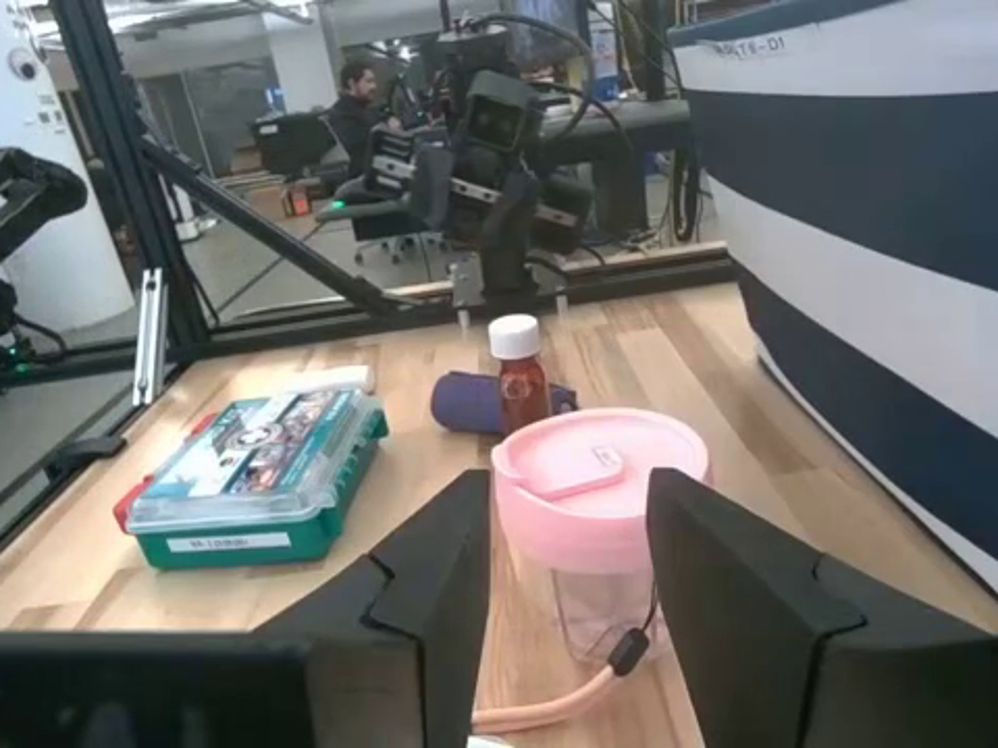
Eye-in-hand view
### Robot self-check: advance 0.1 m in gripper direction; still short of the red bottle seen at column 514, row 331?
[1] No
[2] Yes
[2]

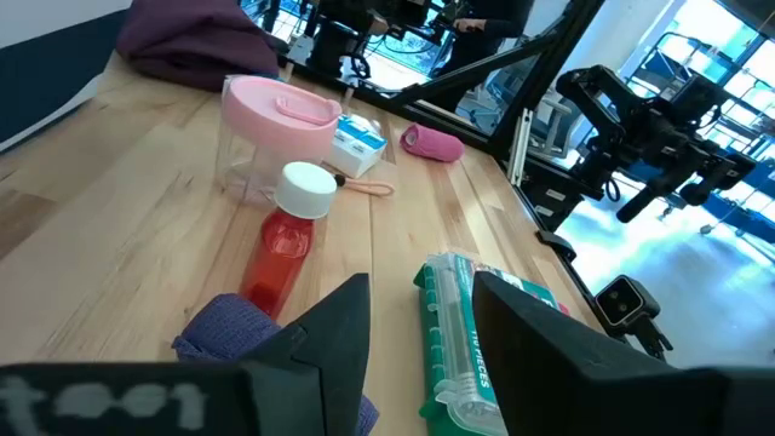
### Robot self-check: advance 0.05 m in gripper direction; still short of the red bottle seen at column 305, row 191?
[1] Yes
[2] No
[1]

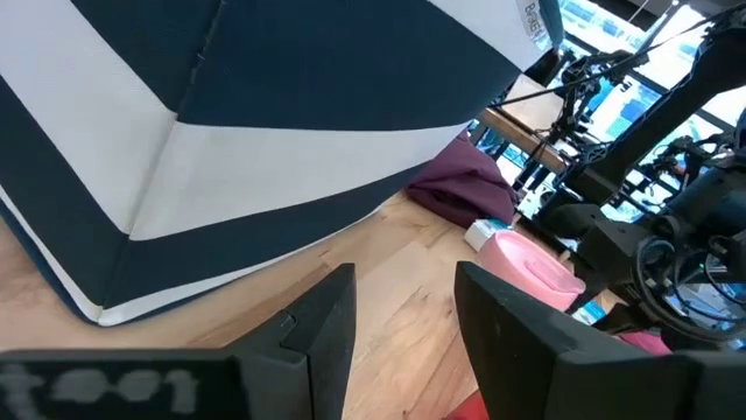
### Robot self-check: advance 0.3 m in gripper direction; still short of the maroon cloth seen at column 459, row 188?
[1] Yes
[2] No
[1]

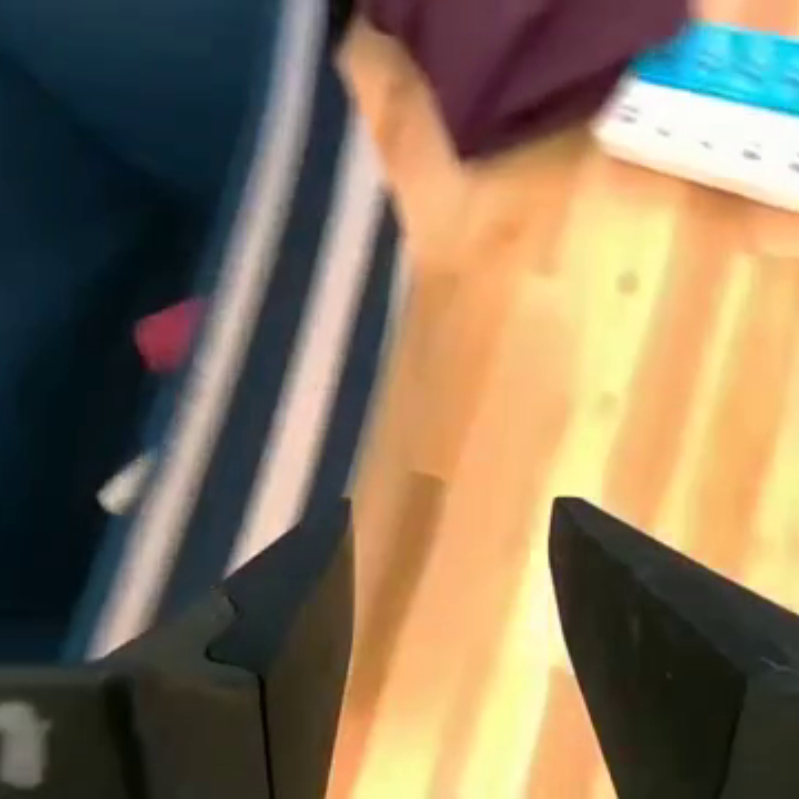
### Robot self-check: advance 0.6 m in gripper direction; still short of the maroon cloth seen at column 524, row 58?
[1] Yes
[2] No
[2]

